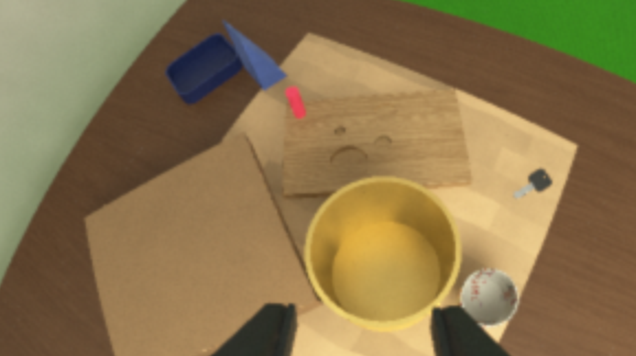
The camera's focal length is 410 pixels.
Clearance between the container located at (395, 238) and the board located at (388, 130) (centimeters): 3
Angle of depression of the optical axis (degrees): 63
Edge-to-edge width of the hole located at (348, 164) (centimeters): 4
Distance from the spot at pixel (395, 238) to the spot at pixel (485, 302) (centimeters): 10
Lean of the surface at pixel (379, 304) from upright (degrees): 90
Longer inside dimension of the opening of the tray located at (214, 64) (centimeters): 8
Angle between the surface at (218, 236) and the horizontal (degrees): 0
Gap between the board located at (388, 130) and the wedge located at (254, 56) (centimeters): 4
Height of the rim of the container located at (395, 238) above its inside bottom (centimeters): 9
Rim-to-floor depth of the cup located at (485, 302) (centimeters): 3
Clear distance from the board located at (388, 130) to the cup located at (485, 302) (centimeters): 9
